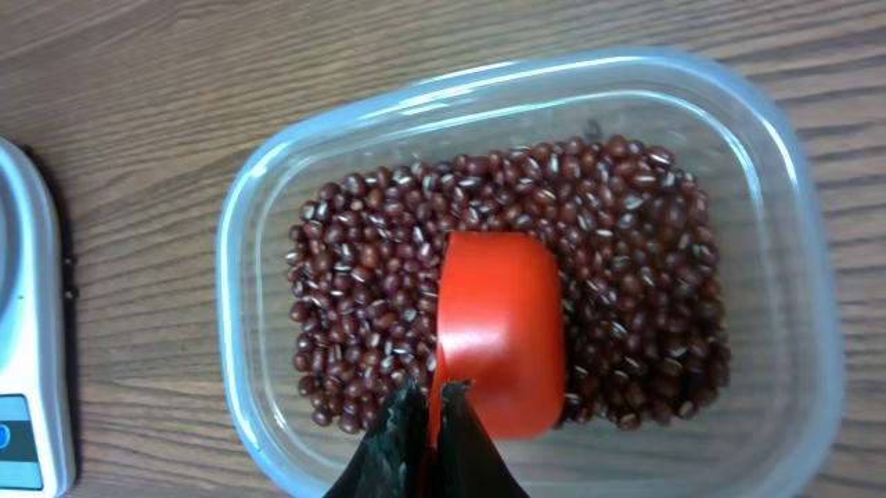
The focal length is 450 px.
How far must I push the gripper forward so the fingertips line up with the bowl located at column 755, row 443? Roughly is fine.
4 cm
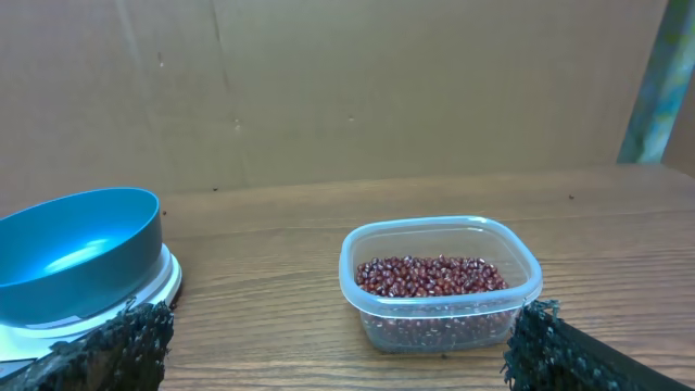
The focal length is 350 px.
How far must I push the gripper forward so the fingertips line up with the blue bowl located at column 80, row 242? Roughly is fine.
26 cm
